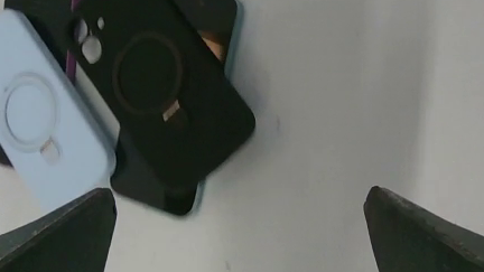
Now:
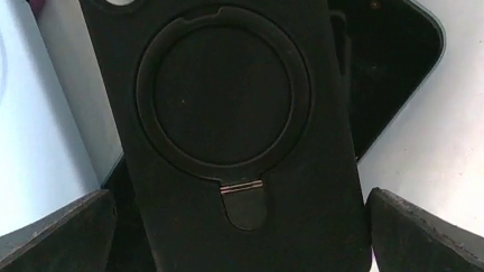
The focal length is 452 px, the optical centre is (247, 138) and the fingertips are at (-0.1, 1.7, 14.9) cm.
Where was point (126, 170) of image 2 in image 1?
[123, 132]
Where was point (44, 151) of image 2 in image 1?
[82, 135]
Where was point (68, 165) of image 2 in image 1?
[97, 142]
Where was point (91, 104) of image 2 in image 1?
[102, 108]
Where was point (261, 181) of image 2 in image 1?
[177, 99]
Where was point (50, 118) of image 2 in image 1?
[84, 121]
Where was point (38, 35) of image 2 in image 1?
[72, 87]
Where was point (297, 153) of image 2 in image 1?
[188, 77]
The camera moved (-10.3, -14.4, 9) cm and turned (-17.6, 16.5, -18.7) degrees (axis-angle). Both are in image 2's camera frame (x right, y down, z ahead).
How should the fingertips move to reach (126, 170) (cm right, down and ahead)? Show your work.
Match in image 1: (123, 132)
Lens distortion: small
Corrected for the turn = (123, 132) rotated by (17.6, -16.5, 18.7) degrees = (-12, -95)
Parallax in y = -95 - 170 = -265 px
Pixels from centre = -95 - 138 = -233 px
Depth = (focal length · move down - pixels from centre · move ahead) / parallax = (452 · (-14.4) - (-233) · 9) / (-265) = (-6508.8 - (-2097)) / (-265) = -4411.8 / (-265) = 16.6 cm
Right of the camera = (x - centre x) · depth / focal length = (126 - 247) · 16.6 / 452 = -4.4 cm
Down from the camera = (y - centre y) · depth / focal length = (170 - 138) · 16.6 / 452 = 1.2 cm
From the fingertips = (right, down, depth) - fingertips = (-4.4, 1.2, 16.6) - (-0.1, 1.7, 14.9) = (-4.3, -0.5, 1.7) cm
Between the fingers? maybe
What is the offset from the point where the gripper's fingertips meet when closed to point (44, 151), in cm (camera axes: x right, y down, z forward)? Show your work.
Match in image 1: (82, 135)
Lens distortion: small
Corrected for the turn = (82, 135) rotated by (17.6, -16.5, 18.7) degrees = (-69, -114)
Parallax in y = -114 - 151 = -265 px
Pixels from centre = -114 - 138 = -252 px
Depth = (focal length · move down - pixels from centre · move ahead) / parallax = (452 · (-14.4) - (-252) · 9) / (-265) = (-6508.8 - (-2268)) / (-265) = -4240.8 / (-265) = 16.0 cm
Right of the camera = (x - centre x) · depth / focal length = (44 - 247) · 16.0 / 452 = -7.2 cm
Down from the camera = (y - centre y) · depth / focal length = (151 - 138) · 16.0 / 452 = 0.5 cm
From the fingertips = (right, down, depth) - fingertips = (-7.2, 0.5, 16.0) - (-0.1, 1.7, 14.9) = (-7.1, -1.2, 1.1) cm
Between the fingers? no
